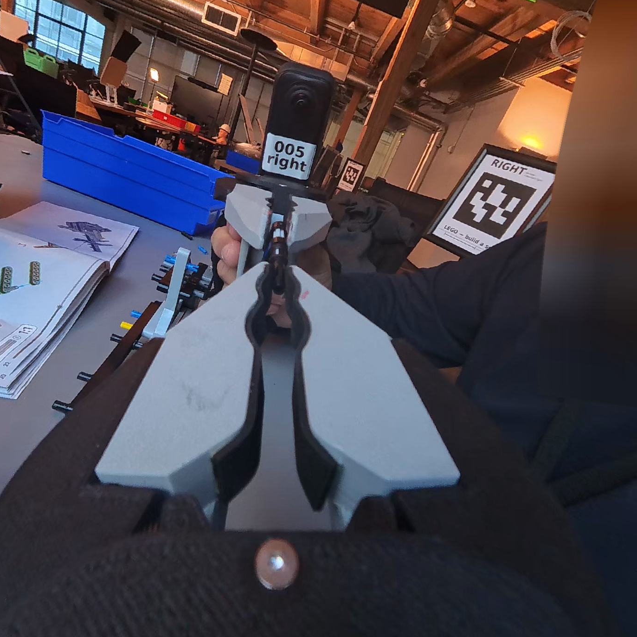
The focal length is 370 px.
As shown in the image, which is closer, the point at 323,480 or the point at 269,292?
the point at 323,480

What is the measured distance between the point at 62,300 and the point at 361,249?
3.542 ft

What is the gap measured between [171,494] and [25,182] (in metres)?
0.66

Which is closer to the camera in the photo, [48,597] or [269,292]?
[48,597]

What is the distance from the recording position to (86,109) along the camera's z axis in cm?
252.9

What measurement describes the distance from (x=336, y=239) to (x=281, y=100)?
105.0 centimetres

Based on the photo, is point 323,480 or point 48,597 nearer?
point 48,597

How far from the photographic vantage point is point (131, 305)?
32.4cm

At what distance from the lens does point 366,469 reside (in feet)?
0.22

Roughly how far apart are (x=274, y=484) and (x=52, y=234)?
371 millimetres

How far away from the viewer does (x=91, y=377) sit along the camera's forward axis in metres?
0.21

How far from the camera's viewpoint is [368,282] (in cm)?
48.3

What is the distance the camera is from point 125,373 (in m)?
0.08

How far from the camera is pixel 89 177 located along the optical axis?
558 millimetres

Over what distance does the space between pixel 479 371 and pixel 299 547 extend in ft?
1.17

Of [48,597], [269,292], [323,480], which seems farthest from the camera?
[269,292]

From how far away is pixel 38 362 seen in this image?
219mm

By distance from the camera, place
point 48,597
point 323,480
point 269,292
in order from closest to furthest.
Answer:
point 48,597, point 323,480, point 269,292

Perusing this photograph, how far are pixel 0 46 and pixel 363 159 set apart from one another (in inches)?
129.16

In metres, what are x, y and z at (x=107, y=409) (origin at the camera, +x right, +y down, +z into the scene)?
(-0.043, 0.018, 0.073)

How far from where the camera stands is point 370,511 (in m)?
0.06

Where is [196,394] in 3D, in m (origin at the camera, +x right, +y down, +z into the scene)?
(-0.026, 0.016, 0.078)

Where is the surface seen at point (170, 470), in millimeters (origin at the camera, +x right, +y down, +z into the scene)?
(-26, 26, 64)
